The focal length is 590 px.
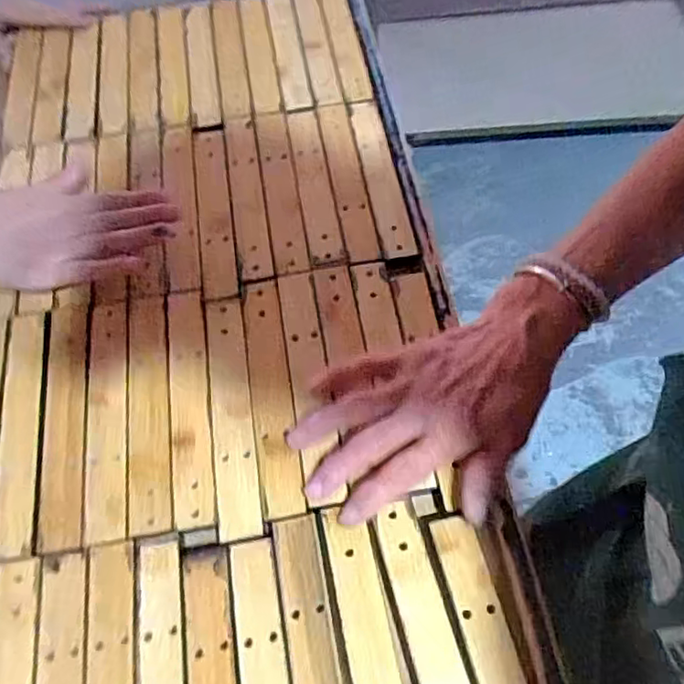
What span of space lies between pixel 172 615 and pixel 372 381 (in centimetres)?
19.2

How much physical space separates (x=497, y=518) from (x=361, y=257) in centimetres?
22.1

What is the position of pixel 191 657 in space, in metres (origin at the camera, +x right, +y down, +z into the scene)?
(-0.088, 0.184, 0.346)

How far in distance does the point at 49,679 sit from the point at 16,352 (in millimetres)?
228

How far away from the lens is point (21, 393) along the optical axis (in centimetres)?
43.2

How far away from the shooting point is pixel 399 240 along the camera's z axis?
48.0cm

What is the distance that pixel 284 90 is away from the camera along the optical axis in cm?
57.1

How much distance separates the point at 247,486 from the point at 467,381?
0.160 metres

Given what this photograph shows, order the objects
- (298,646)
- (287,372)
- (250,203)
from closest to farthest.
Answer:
(298,646)
(287,372)
(250,203)

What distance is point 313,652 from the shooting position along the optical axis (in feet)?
1.131

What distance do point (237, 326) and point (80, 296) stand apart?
12.8 centimetres

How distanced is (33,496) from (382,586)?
0.241 meters

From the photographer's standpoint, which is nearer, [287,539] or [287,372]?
[287,539]

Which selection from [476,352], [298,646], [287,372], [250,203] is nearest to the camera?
[298,646]

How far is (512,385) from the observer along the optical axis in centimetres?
37.9

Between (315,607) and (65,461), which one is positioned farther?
(65,461)

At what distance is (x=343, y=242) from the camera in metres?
0.481

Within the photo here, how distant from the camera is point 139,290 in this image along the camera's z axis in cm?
46.6

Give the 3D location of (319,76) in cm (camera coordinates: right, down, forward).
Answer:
(-2.2, -25.6, 57.0)

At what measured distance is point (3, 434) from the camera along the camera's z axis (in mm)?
418

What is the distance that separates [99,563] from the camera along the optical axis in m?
0.373

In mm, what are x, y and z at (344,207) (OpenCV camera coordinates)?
(2, -113, 496)

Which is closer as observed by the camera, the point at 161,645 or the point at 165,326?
the point at 161,645
